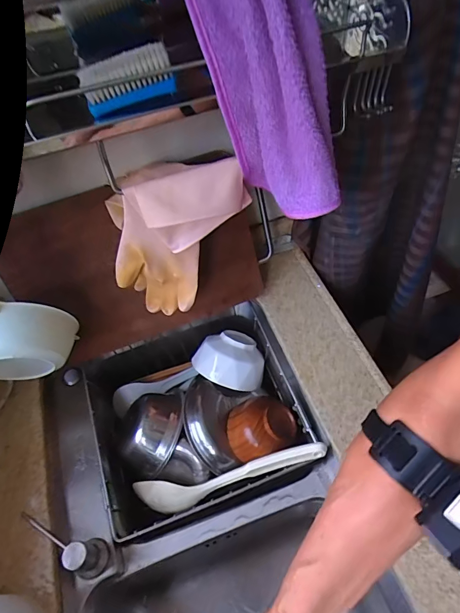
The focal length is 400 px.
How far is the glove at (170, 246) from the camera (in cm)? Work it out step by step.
Opposite edges: (169, 162), (169, 316)
True span across the line of sight ≈ 19.2 cm
Span in pixels = 316 - 162 = 154 px
Distance = focal length * true span / span in pixels = 400 * 19.2 / 154 = 49.9 cm
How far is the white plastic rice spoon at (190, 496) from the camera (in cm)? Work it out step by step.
Opposite edges: (138, 498), (325, 455)
True span across the line of sight ≈ 27.1 cm
Span in pixels = sqrt((325 - 138)^2 + (498 - 455)^2) = 192 px
Distance = focal length * true span / span in pixels = 400 * 27.1 / 192 = 56.5 cm
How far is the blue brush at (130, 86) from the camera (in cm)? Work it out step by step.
Opposite edges: (84, 95), (170, 62)
True span across the line of sight ≈ 8.4 cm
Span in pixels = sqrt((170 - 84)^2 + (95 - 62)^2) = 92 px
Distance = focal length * true span / span in pixels = 400 * 8.4 / 92 = 36.5 cm
